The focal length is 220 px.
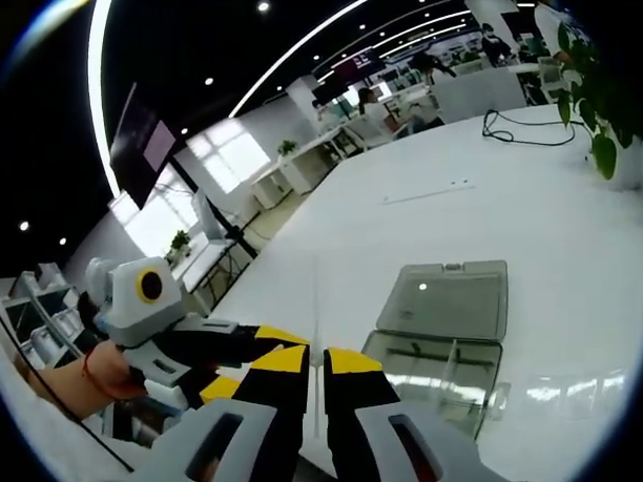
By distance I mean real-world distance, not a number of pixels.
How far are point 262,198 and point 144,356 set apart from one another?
5009 mm

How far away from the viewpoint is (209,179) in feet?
14.811

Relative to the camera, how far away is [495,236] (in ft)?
0.927

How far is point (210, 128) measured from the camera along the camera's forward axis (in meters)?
4.527

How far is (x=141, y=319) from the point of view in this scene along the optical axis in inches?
4.69

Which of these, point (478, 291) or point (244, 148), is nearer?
point (478, 291)

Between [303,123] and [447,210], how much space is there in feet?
21.837

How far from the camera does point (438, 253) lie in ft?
1.120

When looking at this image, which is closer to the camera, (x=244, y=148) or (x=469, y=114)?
(x=469, y=114)

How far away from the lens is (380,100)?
88.12 inches

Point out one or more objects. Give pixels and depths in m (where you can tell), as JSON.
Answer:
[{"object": "lid", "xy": [447, 302], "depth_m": 0.241}, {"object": "plastic box", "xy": [482, 384], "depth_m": 0.151}, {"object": "clear divider", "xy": [315, 295]}]

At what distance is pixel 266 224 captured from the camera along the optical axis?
4.149m

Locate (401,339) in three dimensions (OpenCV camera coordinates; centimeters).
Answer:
(9.7, 11.7, 23.4)

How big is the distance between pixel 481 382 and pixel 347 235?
0.457 metres

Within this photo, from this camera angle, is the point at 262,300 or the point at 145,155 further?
the point at 145,155

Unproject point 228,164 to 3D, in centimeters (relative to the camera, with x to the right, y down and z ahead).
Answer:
(-221.6, -185.9, 478.0)

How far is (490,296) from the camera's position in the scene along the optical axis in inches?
8.07

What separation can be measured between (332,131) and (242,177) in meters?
2.535
